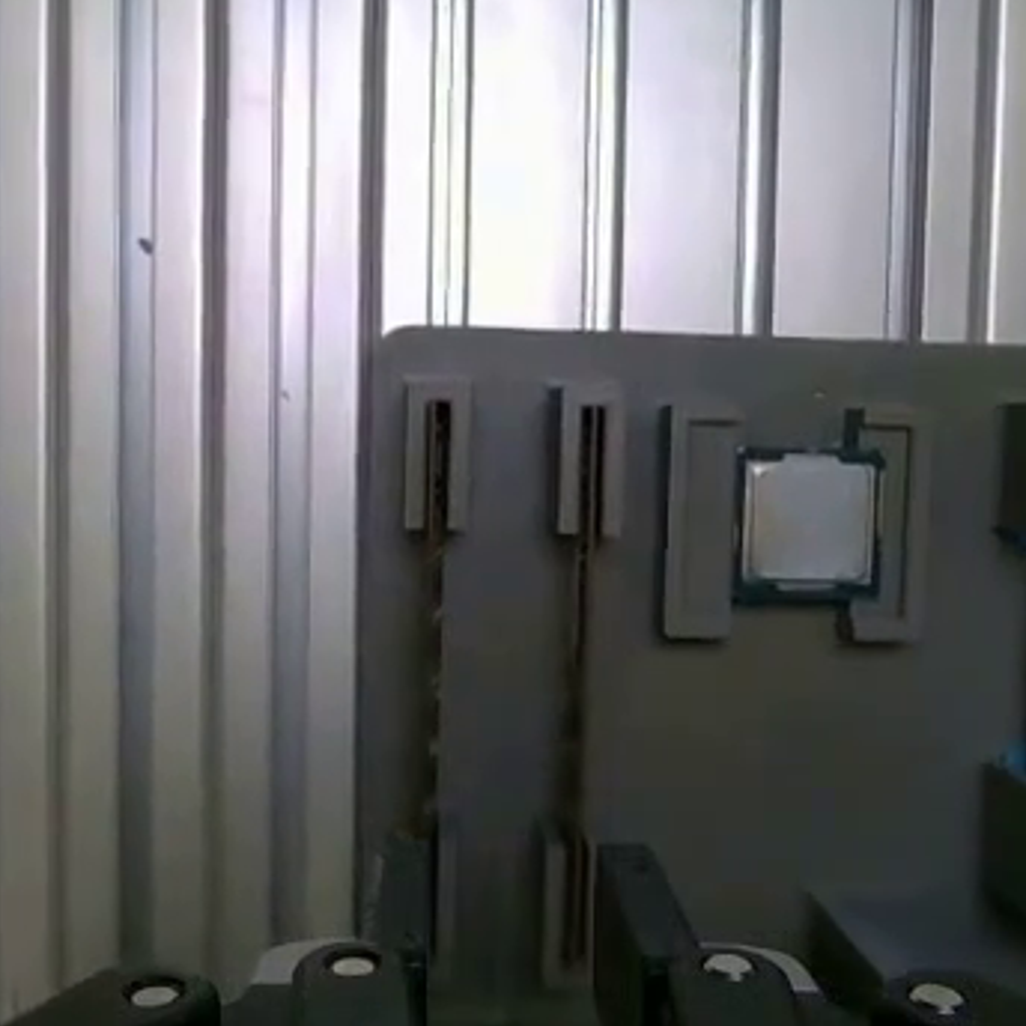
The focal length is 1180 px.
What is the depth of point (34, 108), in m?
0.293
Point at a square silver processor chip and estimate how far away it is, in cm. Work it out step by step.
Pixel: (809, 502)
Endpoints: (806, 588), (811, 454)
Size in pixels = √((811 − 806)² + (588 − 454)²) = 134 px
Physical size ≈ 3.2 cm
Depth = focal length × physical size ÷ size in pixels = 1180 × 3.2 ÷ 134 = 28.2 cm
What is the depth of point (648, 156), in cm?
29.7
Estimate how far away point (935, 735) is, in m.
0.300
